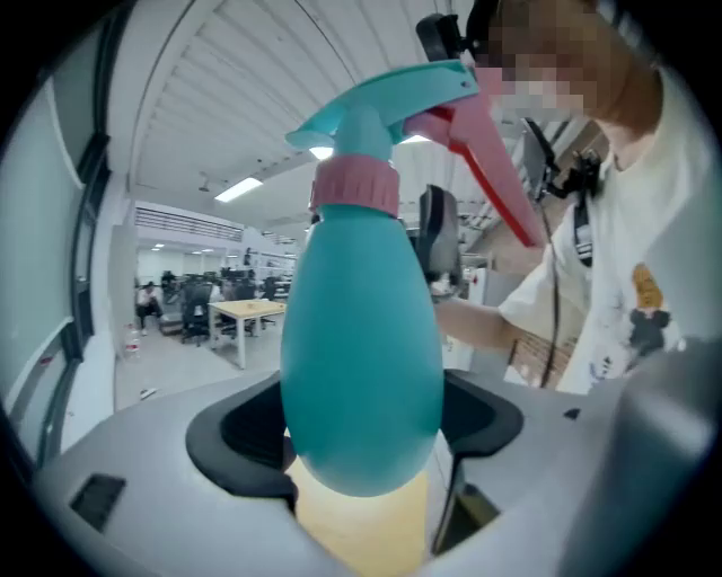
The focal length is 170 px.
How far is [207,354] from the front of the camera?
203.0cm

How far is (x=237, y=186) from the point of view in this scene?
6.573ft

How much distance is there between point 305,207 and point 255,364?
3.38 meters

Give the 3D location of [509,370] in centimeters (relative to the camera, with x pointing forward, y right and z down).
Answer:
(173.3, 200.4, 109.3)

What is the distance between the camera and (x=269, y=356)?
243.2 centimetres

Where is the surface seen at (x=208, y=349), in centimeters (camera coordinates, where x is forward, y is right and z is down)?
(216.2, -249.0, 99.9)

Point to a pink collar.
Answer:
[357,185]

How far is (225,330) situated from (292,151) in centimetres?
334.1

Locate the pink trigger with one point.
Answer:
[491,170]

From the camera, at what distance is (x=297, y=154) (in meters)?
1.90

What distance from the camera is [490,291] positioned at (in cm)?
176.9

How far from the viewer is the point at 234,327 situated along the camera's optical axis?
292.0cm

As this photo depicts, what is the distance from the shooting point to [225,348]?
7.728 ft

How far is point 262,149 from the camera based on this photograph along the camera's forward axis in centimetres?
169.5
